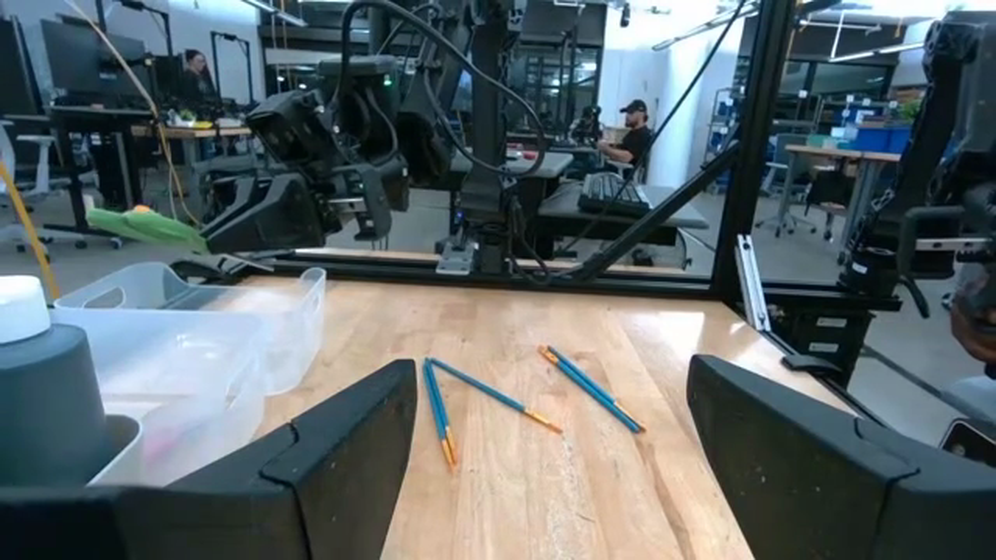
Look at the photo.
### Is the white cap near column 25, row 321 less than 14 cm away from the gripper tips or not?
(A) Yes
(B) No
(B)

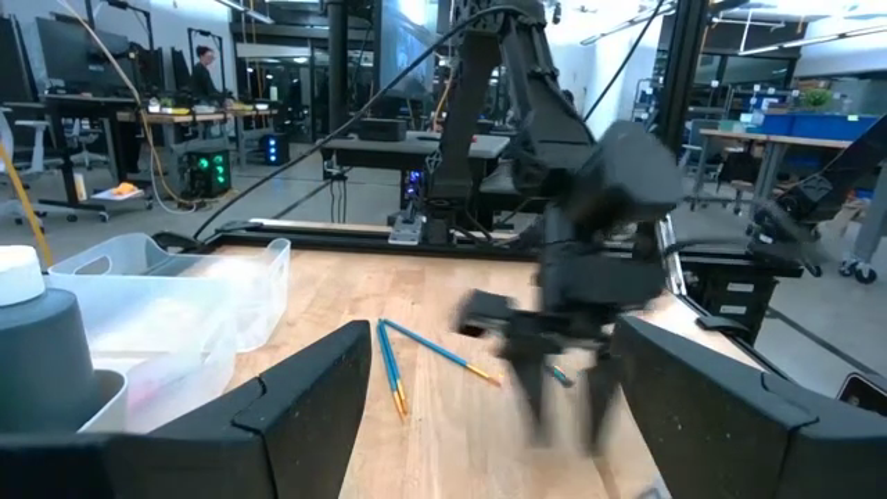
### Is the white cap near column 22, row 286 less than 13 cm away from the gripper tips or not?
(A) Yes
(B) No
(B)

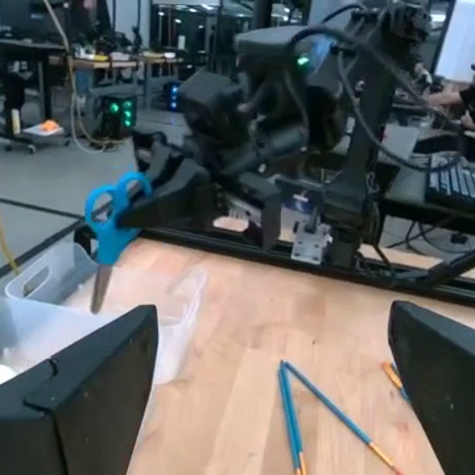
### Is the scissors near column 115, row 238 less than 13 cm away from the gripper tips or not?
(A) Yes
(B) No
(B)

